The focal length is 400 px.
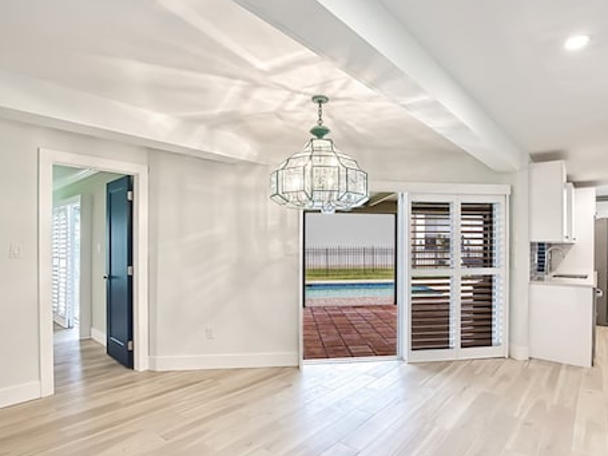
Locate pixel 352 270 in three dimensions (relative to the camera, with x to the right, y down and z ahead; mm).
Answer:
(1283, 1120, 10282)

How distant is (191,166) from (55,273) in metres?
4.33

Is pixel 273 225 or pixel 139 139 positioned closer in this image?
pixel 139 139

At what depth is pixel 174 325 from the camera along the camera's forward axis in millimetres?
4200

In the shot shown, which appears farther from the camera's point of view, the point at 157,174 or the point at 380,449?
the point at 157,174

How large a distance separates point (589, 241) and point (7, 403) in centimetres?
697

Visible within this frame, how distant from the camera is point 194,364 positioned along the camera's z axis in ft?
13.7

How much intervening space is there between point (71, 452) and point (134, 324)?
5.61 ft

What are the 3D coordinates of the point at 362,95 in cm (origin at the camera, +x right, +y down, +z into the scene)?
(42, -93, 283)

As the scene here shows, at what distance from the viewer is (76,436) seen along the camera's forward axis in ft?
9.09

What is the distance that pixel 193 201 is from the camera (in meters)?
4.26

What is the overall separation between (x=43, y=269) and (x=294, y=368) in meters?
2.45

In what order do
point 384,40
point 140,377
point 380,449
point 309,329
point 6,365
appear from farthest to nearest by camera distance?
point 309,329
point 140,377
point 6,365
point 380,449
point 384,40

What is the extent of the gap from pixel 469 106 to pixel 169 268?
10.4ft

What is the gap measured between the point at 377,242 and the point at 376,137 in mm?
6670

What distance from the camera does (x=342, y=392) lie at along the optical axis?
345cm

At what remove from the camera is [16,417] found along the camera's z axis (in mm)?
3087

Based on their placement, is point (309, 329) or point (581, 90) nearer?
point (581, 90)

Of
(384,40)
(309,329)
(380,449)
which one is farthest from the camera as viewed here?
(309,329)

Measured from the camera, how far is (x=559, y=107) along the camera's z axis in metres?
2.89

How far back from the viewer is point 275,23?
5.32 ft

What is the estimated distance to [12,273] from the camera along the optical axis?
11.2 ft

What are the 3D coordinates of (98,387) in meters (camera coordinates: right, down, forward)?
(-1.84, 1.44, 3.72)
